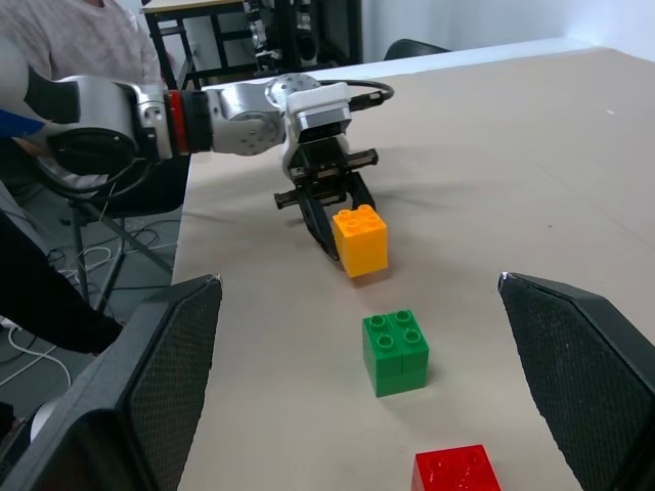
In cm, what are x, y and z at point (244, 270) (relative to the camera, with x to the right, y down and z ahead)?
(-6.6, 2.1, 34.3)

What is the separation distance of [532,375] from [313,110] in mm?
263

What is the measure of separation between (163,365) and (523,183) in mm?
421

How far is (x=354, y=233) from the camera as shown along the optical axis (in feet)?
0.927

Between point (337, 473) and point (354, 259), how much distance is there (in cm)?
13.9

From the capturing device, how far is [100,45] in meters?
1.066

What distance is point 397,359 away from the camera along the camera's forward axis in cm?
21.8

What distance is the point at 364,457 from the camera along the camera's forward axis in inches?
8.38

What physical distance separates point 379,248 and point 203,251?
17.1 cm

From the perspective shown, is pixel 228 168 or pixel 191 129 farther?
pixel 228 168

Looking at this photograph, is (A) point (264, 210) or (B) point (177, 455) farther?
(A) point (264, 210)

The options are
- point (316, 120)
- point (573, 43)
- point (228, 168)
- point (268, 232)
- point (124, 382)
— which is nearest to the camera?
point (124, 382)

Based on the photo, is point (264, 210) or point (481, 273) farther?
point (264, 210)

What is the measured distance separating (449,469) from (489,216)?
0.254 m

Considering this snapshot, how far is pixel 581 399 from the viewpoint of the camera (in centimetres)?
7.1

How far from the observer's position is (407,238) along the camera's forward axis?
35.5 cm

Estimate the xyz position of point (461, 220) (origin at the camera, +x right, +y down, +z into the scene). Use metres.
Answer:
(0.126, -0.023, 0.368)

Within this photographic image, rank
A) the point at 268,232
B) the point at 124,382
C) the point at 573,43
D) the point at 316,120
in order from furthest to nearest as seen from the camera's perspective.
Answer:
1. the point at 573,43
2. the point at 268,232
3. the point at 316,120
4. the point at 124,382

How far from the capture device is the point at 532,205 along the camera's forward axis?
377mm

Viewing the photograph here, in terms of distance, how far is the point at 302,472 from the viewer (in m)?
0.210

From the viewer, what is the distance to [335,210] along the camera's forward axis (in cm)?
39.9

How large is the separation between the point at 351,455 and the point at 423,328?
0.098 metres

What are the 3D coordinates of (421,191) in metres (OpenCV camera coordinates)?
(0.101, -0.055, 0.414)
